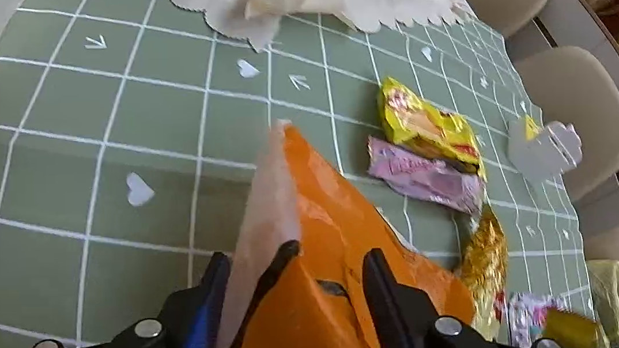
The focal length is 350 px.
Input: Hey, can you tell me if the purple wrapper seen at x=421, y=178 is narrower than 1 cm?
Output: No.
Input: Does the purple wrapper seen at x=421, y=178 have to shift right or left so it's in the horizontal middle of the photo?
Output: Left.
